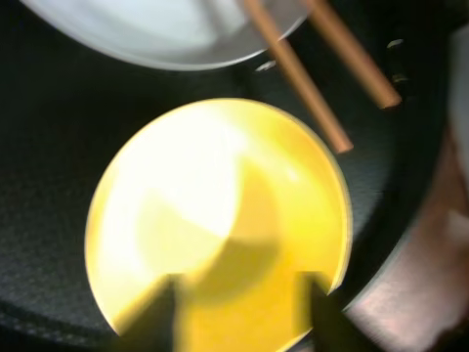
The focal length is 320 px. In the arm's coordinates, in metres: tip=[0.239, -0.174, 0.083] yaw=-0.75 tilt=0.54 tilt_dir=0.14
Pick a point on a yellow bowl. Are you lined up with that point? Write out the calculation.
Yellow bowl: at (221, 209)
Going straight down, the gripper lands at: (189, 231)
Error right in the picture: about 0.018 m
Error up in the picture: about 0.011 m
Picture right, in the arm's axes = (cos(yaw), sin(yaw)) = (cos(-0.75), sin(-0.75)) = (0.732, -0.682)
Picture up, in the arm's axes = (-sin(yaw), cos(yaw)) = (0.682, 0.732)
Move = error right * picture right + error up * picture up = 0.018 * (0.732, -0.682) + 0.011 * (0.682, 0.732) = (0.021, -0.004) m
Goal = tip + move = (0.239, -0.174) + (0.021, -0.004) = (0.260, -0.178) m
Length of the move = sqrt(0.021^2 + (-0.004)^2) = 0.021 m
Lined up (within 0.02 m)? 0.021 >= 0.02, so no
